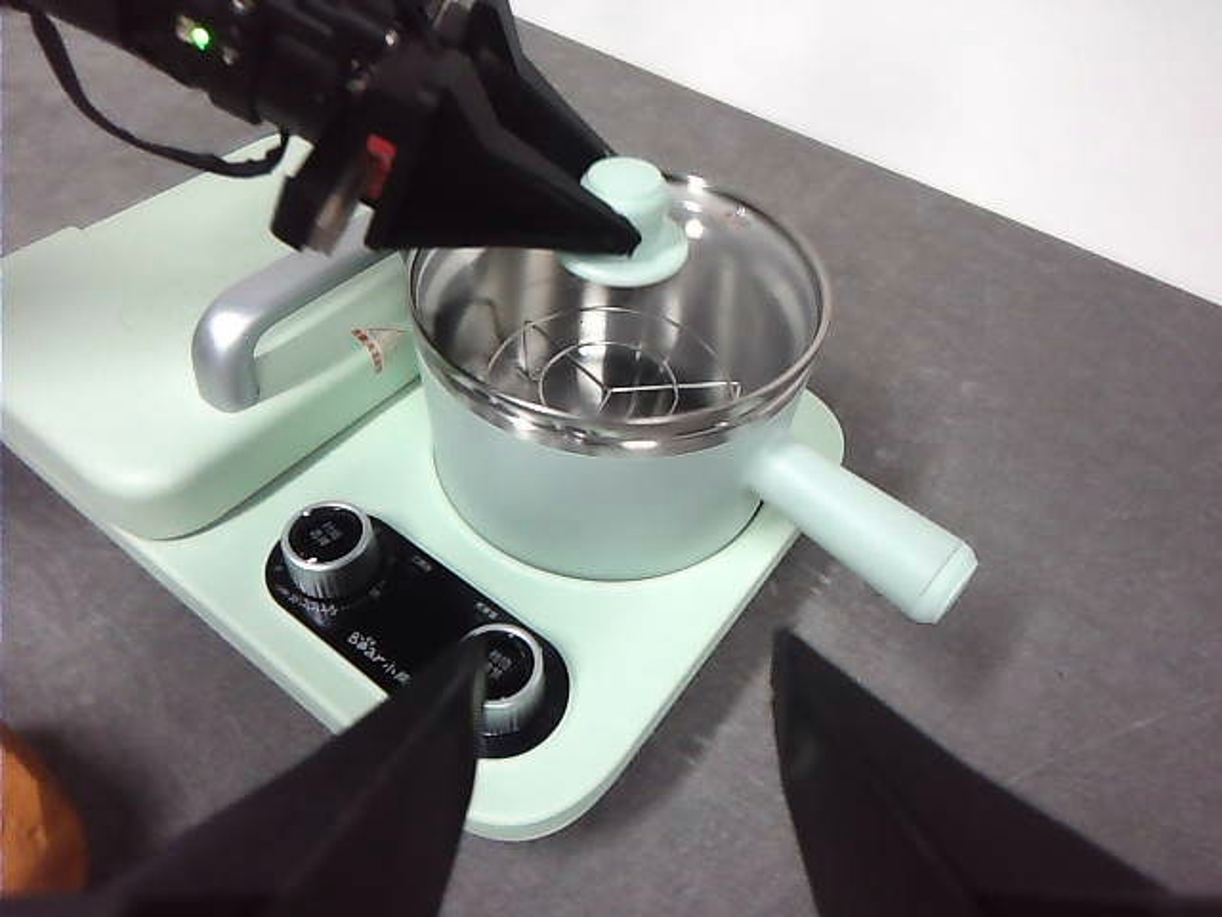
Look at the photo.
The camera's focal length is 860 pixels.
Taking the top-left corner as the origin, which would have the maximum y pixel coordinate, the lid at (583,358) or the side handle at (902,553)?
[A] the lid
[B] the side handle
[B] the side handle
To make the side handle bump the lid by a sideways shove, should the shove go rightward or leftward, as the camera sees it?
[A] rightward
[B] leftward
[B] leftward
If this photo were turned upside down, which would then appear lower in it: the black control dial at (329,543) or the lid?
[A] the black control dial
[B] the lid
[B] the lid
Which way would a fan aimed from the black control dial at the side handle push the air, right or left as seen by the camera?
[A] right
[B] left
[A] right
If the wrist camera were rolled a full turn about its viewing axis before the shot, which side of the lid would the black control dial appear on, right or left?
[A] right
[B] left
[B] left
